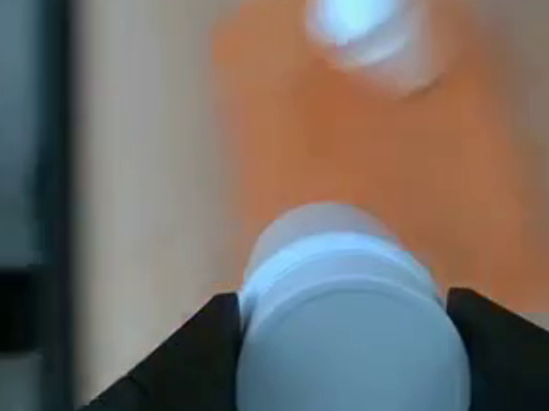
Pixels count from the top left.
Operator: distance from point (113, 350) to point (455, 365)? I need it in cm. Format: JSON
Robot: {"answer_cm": 37.1}
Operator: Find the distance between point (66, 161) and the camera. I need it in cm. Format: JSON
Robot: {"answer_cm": 47.5}
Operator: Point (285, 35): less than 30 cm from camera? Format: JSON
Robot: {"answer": false}
